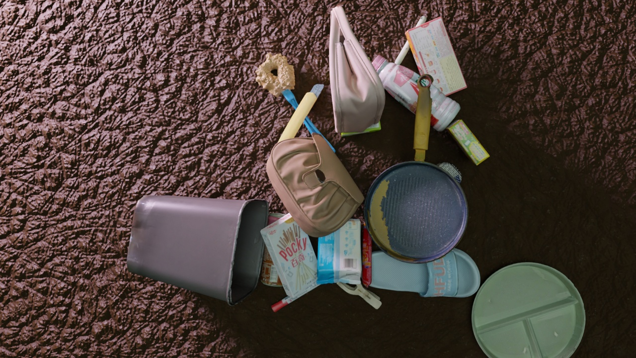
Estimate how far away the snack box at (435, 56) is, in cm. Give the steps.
Opposite edges: (422, 24), (449, 95)
True span ~ 15.9 cm
Span in the image = sqrt((449 - 422)**2 + (95 - 24)**2) = 76 px
Focal length ~ 460 px
Distance from the camera = focal length * true span / span in the image = 460 * 15.9 / 76 = 96.2 cm
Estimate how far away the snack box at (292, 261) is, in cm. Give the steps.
Opposite edges: (276, 220), (309, 291)
True span ~ 15.9 cm
Span in the image = sqrt((309 - 276)**2 + (291 - 220)**2) = 78 px
Distance from the camera = focal length * true span / span in the image = 460 * 15.9 / 78 = 93.8 cm
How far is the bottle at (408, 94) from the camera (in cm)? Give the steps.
Opposite edges: (372, 61), (452, 120)
True span ~ 20.3 cm
Span in the image = sqrt((452 - 372)**2 + (120 - 61)**2) = 99 px
Distance from the camera = focal length * true span / span in the image = 460 * 20.3 / 99 = 94.3 cm
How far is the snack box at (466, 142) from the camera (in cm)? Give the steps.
Opposite edges: (452, 123), (483, 161)
True span ~ 9.7 cm
Span in the image = sqrt((483 - 452)**2 + (161 - 123)**2) = 49 px
Distance from the camera = focal length * true span / span in the image = 460 * 9.7 / 49 = 91.1 cm
